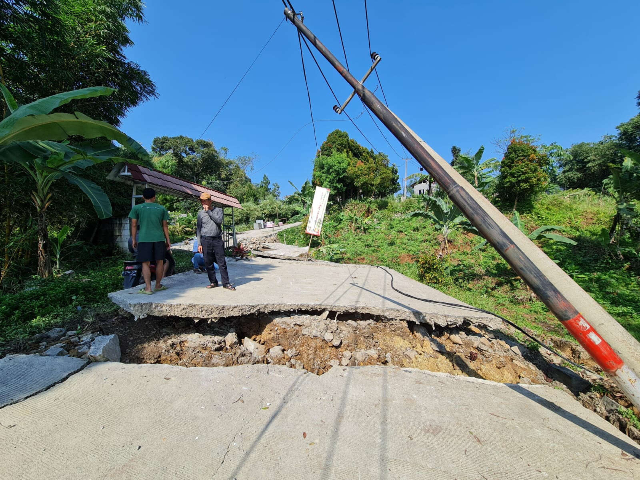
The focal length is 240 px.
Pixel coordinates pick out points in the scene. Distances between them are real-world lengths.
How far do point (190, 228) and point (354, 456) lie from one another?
700 inches

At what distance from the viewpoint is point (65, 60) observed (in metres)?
5.96

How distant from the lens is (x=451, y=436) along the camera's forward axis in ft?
4.99

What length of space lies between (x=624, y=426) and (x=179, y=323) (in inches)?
168

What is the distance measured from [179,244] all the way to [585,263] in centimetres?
1555

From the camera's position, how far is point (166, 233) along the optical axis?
3666mm

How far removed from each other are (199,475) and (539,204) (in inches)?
575

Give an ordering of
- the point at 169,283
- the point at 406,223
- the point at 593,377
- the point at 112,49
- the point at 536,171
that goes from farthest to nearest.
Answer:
the point at 406,223 → the point at 536,171 → the point at 112,49 → the point at 169,283 → the point at 593,377

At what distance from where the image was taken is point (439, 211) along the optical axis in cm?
681

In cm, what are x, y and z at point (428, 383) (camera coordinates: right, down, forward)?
(94, 125, 207)

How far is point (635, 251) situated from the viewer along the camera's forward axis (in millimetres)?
5762

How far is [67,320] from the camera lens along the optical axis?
3041 mm

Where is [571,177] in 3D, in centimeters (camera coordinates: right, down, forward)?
(2014, -502, 1902)

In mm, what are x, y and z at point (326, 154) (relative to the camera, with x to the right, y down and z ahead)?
(629, -8140, 22625)

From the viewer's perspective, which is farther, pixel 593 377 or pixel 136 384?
pixel 593 377

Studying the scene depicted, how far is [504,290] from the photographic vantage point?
570 centimetres

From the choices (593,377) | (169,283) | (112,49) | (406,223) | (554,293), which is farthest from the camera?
(406,223)

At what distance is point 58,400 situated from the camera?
1.68 m

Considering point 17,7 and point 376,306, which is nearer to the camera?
point 376,306

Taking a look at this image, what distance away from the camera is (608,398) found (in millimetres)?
2021

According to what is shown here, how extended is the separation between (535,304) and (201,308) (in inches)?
247

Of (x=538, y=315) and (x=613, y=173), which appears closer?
(x=538, y=315)

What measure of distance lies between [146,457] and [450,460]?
1.69 meters
